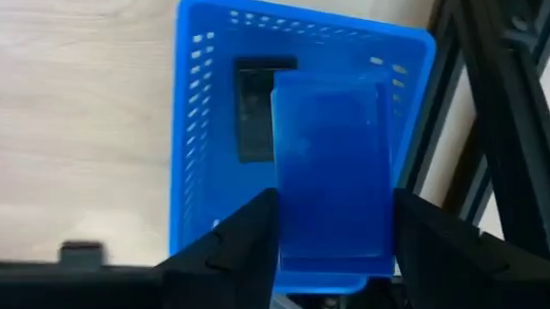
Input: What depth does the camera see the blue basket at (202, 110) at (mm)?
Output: Roughly 193 millimeters.
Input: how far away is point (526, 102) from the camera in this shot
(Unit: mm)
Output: Somewhere near 146 millimeters.
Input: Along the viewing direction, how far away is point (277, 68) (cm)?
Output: I'd say 19.2 centimeters.
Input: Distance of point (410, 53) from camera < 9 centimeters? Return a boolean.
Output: false
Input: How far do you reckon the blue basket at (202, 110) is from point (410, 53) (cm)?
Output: It's about 11.4 centimeters.
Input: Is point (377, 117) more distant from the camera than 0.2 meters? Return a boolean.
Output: false
